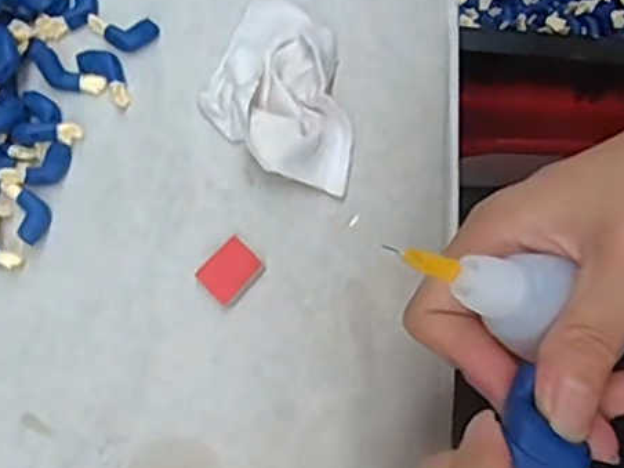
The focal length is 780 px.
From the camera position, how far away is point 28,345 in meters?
0.30

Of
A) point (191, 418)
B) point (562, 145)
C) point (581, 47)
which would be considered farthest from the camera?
point (562, 145)

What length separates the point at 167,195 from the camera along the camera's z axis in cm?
31.1

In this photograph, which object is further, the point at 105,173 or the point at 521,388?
the point at 105,173

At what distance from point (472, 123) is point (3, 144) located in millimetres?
388

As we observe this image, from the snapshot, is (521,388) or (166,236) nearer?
(521,388)

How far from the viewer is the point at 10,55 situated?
0.30 metres

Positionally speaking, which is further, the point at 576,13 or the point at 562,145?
the point at 562,145

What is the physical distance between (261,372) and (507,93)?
34.4cm

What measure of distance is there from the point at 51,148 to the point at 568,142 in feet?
1.44

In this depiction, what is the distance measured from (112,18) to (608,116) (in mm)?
398

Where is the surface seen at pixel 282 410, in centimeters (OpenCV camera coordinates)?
(-1.1, 6.7, 29.4)

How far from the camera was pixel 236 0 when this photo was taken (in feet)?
1.07

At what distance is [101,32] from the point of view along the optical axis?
0.32 metres

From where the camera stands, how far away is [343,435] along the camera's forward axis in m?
0.29

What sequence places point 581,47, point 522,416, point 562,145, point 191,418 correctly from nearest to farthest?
point 522,416
point 191,418
point 581,47
point 562,145

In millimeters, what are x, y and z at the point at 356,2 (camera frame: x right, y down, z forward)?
(19, -97, 324)

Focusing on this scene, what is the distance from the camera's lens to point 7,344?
0.30 m

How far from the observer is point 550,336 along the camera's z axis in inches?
8.27

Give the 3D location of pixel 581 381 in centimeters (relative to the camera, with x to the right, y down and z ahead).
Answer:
(7.1, 3.9, 20.4)

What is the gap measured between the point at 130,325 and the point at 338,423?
0.290 ft

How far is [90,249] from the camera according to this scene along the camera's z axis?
1.008ft

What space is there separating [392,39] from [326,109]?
0.148 feet
